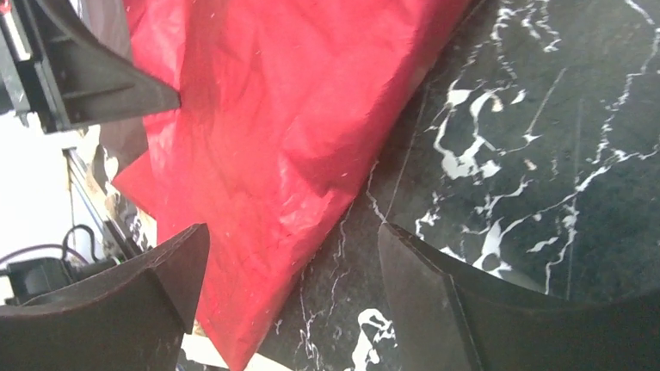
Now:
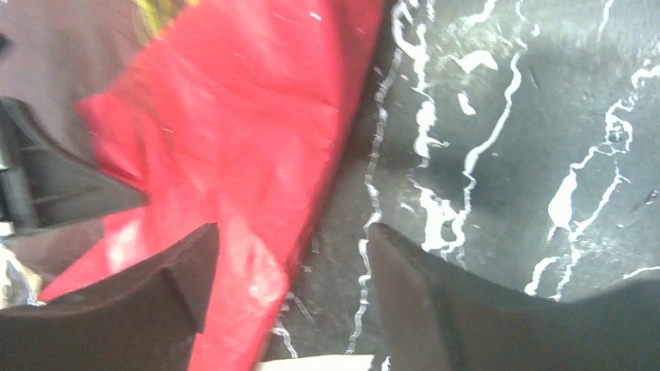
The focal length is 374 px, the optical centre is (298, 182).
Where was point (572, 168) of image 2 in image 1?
out of view
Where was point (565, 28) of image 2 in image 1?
out of view
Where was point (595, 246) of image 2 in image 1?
out of view
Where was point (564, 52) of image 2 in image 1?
out of view
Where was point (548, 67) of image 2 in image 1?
out of view
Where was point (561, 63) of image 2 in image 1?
out of view
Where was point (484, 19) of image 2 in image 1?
out of view
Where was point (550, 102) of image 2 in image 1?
out of view
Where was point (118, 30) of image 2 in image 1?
out of view
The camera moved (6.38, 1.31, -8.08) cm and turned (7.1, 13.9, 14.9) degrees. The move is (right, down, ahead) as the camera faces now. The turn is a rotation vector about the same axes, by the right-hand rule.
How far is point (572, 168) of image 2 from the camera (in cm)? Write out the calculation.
Match in image 1: out of view, so can't triangulate
Depth by eye ≈ 16.8 cm
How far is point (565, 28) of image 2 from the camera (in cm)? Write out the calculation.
Match in image 1: out of view, so can't triangulate
Depth by eye ≈ 15.7 cm
